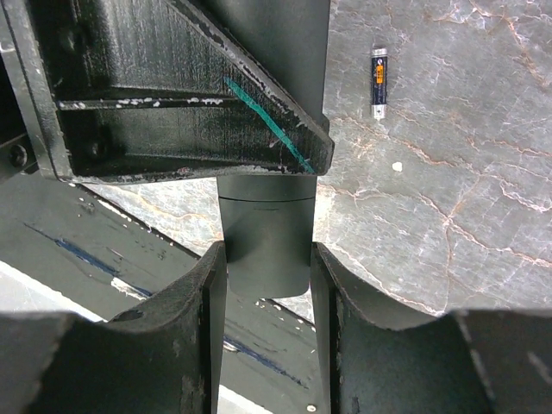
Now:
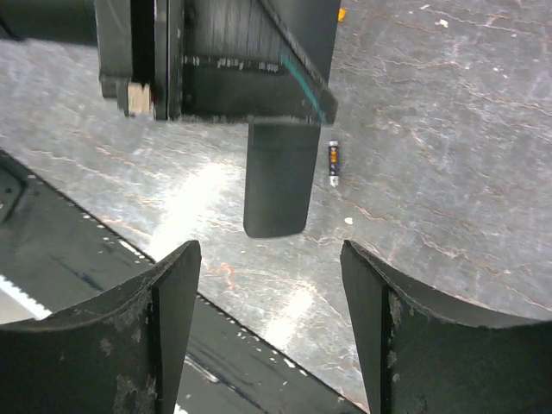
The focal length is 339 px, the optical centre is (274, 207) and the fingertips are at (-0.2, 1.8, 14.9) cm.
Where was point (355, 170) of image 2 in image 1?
[411, 93]
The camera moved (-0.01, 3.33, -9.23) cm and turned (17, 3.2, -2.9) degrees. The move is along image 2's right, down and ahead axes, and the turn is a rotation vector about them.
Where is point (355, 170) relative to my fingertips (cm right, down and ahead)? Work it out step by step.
Match in image 1: (411, 93)
Lens distortion: small
With the camera's turn undone = (411, 93) rotated by (-17, -3.2, 2.9) degrees = (386, 205)
Shift in y = 205 - 170 = 35 px
Pixels from centre = 205 - 207 = -2 px
Depth = (focal length * move down - pixels from centre * move ahead) / shift = (339 * 3.33 - (-2) * (-9.23)) / 35 = (1128.87 - 18.46) / 35 = 1110.41 / 35 = 31.7 cm
Right of the camera = (x - centre x) * depth / focal length = (355 - 274) * 31.7 / 339 = 7.6 cm
Down from the camera = (y - centre y) * depth / focal length = (170 - 207) * 31.7 / 339 = -3.5 cm
From the fingertips = (right, down, depth) - fingertips = (7.6, -3.5, 31.7) - (-0.2, 1.8, 14.9) = (7.8, -5.3, 16.8) cm
Would the fingertips close on that exact spot? no
